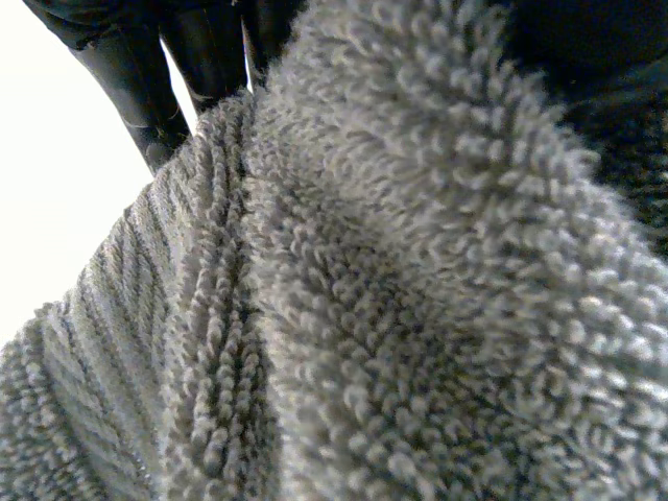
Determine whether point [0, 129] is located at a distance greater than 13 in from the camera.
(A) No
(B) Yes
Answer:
(B) Yes
